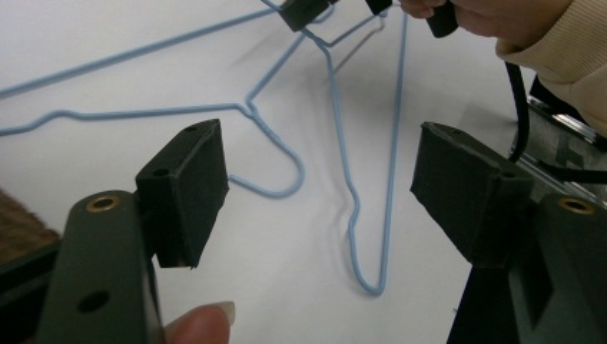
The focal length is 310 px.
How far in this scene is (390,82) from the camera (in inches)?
13.99

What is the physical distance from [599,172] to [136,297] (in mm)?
1655

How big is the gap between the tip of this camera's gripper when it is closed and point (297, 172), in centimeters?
16.4

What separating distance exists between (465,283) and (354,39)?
0.29 meters

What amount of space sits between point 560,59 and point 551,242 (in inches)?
10.30

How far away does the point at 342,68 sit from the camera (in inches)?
13.73

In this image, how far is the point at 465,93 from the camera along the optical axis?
0.38 meters

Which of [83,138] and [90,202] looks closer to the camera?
[90,202]

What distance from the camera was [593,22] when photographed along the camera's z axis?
225 mm

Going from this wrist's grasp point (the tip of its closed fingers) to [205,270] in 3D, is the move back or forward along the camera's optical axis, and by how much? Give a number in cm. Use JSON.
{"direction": "forward", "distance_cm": 11.0}

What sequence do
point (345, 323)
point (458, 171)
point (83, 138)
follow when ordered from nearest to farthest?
point (458, 171)
point (345, 323)
point (83, 138)

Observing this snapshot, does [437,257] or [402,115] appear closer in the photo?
[437,257]

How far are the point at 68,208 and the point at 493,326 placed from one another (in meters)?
0.33

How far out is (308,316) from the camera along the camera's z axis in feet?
0.72

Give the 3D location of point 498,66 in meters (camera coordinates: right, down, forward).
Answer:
(0.266, -0.144, 0.420)

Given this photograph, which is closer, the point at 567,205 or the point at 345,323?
the point at 567,205

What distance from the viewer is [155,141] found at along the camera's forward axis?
0.839 feet

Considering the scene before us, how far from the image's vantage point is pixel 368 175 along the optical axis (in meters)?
0.29

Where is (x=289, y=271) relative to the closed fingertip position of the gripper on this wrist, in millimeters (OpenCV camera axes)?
(-15, 78, 123)

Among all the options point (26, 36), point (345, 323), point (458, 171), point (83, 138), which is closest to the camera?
point (458, 171)

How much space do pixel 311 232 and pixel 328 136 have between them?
98mm

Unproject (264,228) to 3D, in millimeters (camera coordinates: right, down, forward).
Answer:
(-31, 44, 242)

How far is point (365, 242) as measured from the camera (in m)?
0.26

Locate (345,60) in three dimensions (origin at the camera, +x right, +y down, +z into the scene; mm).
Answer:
(48, -127, 356)

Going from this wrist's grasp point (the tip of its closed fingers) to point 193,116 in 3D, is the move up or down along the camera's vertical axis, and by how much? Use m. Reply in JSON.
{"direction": "up", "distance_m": 0.044}

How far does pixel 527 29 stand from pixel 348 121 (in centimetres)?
16.1

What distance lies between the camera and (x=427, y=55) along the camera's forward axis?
39.6 cm
